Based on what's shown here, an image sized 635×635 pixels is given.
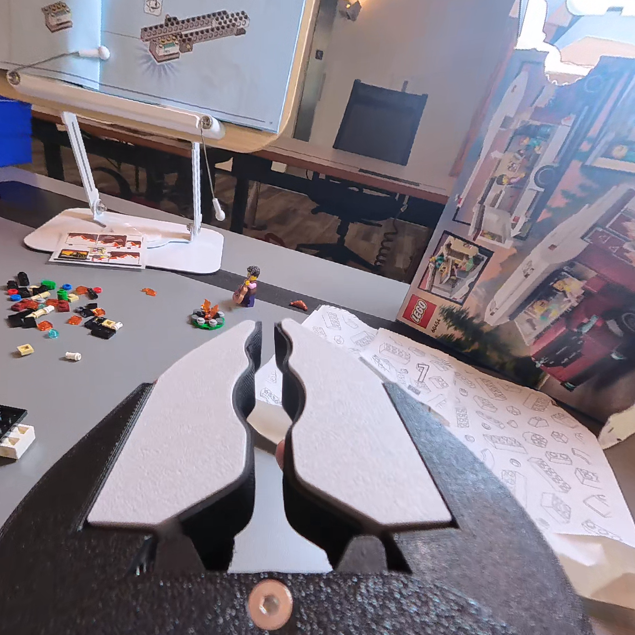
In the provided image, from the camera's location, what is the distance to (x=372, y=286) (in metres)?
0.54

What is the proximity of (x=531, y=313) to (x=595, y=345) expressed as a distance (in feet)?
0.18

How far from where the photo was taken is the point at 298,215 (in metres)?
3.78

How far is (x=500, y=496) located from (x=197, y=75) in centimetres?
42.1

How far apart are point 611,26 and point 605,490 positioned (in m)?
0.51

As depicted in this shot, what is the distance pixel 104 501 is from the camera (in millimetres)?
60

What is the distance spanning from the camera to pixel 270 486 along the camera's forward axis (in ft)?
0.69

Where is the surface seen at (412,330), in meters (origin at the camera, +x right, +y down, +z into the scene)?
(0.106, 0.019, 0.447)

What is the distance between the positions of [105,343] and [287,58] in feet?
1.02

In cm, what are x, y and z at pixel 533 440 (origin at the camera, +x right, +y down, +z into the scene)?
(16.7, 10.0, 30.8)

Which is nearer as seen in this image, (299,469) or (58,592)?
(58,592)

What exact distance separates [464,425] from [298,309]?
0.20 meters

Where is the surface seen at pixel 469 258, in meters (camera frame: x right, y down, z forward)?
(0.147, -0.055, 0.396)

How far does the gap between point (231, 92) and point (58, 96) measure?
0.557 ft

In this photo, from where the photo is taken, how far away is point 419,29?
5369mm

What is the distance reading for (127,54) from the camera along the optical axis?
0.35 meters

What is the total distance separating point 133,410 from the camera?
0.08 metres

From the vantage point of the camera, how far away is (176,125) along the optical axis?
0.36m

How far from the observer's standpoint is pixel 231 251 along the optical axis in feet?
1.71
